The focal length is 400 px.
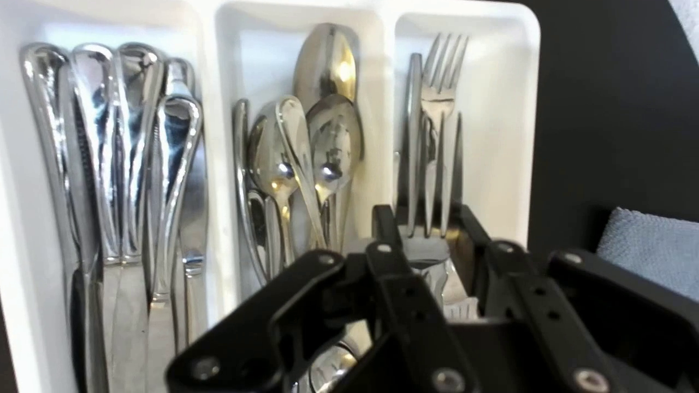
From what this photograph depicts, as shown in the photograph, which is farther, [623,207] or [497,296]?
[623,207]

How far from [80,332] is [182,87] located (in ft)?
0.480

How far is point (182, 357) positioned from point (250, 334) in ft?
0.047

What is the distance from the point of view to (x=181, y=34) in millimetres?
221

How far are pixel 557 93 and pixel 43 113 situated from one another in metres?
0.330

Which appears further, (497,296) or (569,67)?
(569,67)

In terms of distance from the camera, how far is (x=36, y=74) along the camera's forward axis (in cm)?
19.5

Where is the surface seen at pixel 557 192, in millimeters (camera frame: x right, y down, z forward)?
(164, -4, 321)

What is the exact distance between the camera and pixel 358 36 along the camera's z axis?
24.0cm

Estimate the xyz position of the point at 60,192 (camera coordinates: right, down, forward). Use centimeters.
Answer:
(-15.1, -0.2, 20.8)

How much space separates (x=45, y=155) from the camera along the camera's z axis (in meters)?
0.203

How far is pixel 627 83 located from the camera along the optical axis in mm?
323

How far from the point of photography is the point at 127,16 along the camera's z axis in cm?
20.8

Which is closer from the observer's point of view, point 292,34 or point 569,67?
point 292,34

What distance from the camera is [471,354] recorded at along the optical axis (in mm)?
86

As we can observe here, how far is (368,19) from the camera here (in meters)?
0.224

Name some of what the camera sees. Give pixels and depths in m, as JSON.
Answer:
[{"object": "forks", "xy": [438, 103], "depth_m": 0.274}, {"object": "tray", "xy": [502, 109], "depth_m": 0.265}]

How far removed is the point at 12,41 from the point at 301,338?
197 mm
